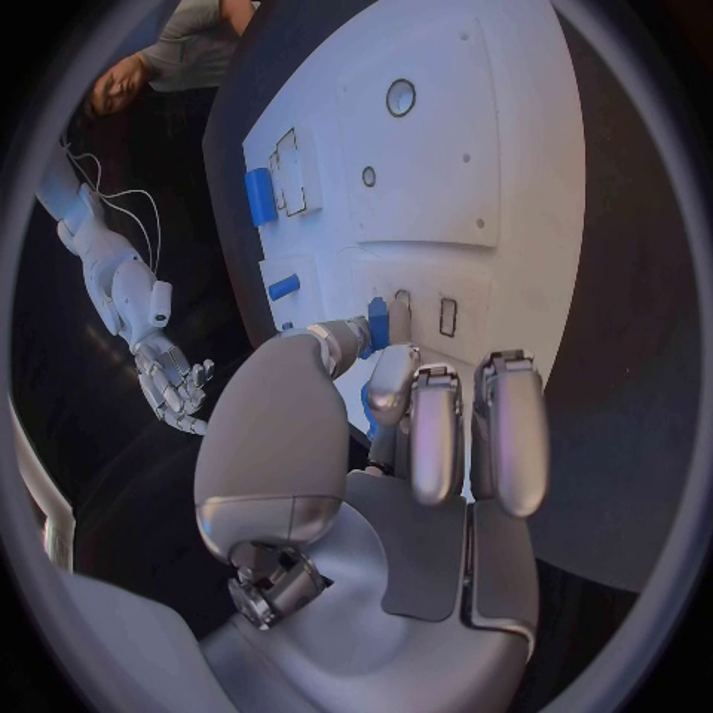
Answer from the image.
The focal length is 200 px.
Input: How far off is pixel (410,259) from whoever took this picture? I need it in cm. Roughly is fine. Leave out the unit.
Output: 14
Input: What depth would a depth sensor at the camera report for pixel (306,140)? I need it in cm. Roughly is fine. Leave out the unit.
Output: 14
Input: Any idea how far pixel (372,235) is from pixel (430,282)? I need it in cm. Roughly is fine. Leave out the unit.
Output: 5
Input: whether pixel (415,299) is farther from the viewer than pixel (477,152)
Output: yes
Input: In this picture, how far from the camera is pixel (334,171)? I need it in cm. Roughly is fine. Leave out the unit.
Output: 15
